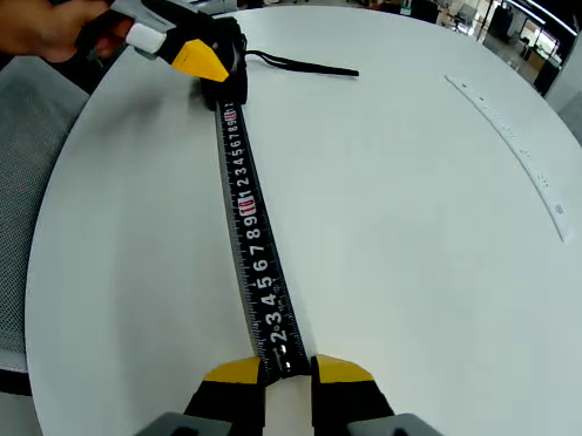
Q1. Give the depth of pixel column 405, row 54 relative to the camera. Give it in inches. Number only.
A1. 12.9

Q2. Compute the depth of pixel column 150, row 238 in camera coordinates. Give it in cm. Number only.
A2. 15.7

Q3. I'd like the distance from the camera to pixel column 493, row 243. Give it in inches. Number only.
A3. 6.2

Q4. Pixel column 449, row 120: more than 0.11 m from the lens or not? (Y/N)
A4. Y

